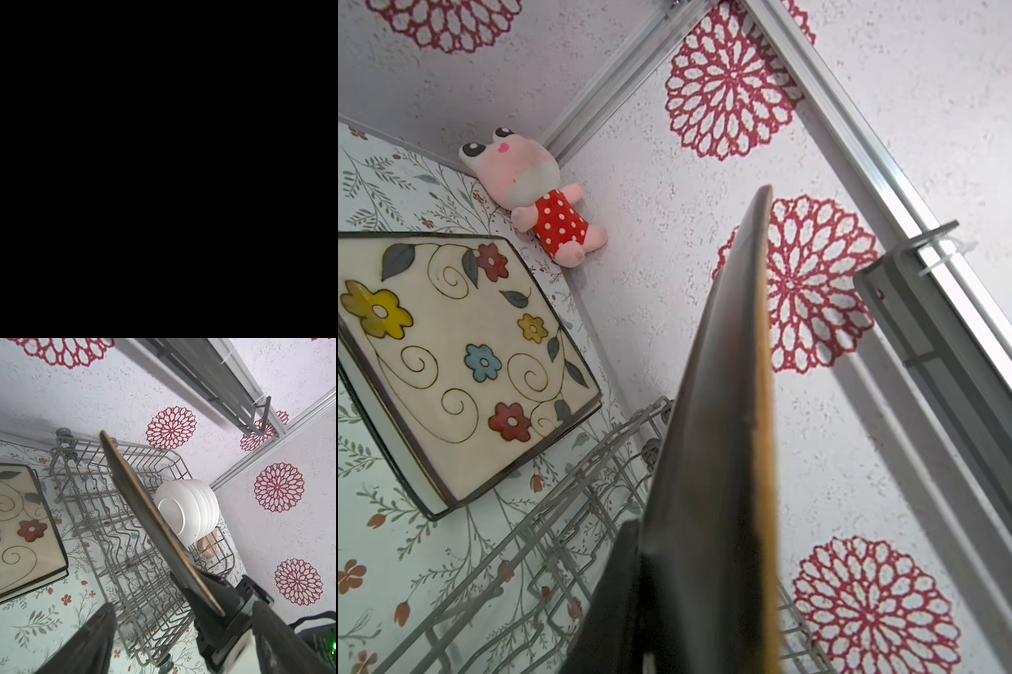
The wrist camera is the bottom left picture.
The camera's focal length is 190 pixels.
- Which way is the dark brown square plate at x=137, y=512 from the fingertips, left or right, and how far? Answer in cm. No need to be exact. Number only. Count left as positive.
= 4
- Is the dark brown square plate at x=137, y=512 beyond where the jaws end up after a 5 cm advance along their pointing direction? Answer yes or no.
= yes
